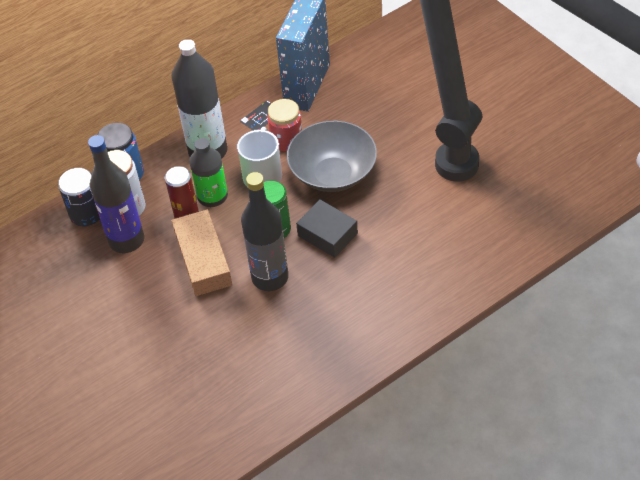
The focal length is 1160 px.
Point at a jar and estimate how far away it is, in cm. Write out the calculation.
Pixel: (284, 121)
Edge pixels: (281, 99), (287, 147)
Span in the image = √((287 - 281)² + (147 - 99)²) = 48 px
Physical span ≈ 10.4 cm
Depth = focal length · physical span / span in the image = 1160 · 10.4 / 48 = 251.3 cm
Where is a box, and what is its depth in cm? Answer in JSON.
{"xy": [303, 51], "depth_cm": 248.5}
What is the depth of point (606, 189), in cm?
243.8
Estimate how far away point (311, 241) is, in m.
2.38
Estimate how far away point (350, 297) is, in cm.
230.7
